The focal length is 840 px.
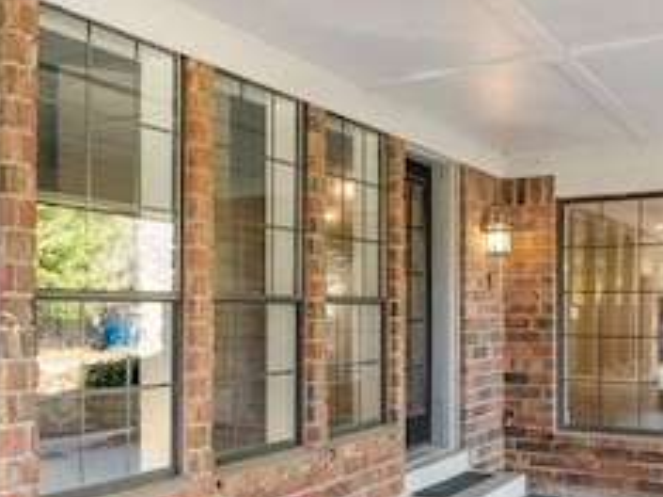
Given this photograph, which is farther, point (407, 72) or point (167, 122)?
point (407, 72)

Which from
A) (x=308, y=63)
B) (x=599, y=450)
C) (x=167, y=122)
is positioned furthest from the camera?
(x=599, y=450)

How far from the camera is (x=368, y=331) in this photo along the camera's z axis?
520 cm

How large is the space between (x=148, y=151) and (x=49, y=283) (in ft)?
2.49

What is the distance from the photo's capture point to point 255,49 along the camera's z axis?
4000 mm

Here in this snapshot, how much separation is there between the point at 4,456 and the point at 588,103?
391 centimetres

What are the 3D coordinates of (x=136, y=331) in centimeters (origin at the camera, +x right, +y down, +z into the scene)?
(-81, 36, 348)

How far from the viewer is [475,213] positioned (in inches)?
254

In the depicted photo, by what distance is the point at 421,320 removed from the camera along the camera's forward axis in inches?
244

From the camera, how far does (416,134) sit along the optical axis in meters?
5.52

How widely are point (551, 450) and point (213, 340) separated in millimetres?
3806

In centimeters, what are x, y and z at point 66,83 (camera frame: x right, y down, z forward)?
(-100, -61, 325)

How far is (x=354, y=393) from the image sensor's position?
505cm

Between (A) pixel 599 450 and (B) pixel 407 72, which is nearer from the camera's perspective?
(B) pixel 407 72

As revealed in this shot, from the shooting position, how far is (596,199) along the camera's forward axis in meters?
6.61

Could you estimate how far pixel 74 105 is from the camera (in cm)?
327

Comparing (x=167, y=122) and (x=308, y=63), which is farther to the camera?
(x=308, y=63)

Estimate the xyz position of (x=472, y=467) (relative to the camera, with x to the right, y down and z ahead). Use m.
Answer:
(1.06, 1.65, 6.17)

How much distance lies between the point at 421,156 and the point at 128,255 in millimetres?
3016

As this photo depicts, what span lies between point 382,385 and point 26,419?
2.77 meters

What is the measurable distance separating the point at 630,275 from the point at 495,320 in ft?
3.61

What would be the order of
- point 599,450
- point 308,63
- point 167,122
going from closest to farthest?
point 167,122
point 308,63
point 599,450

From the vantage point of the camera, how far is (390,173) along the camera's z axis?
531cm
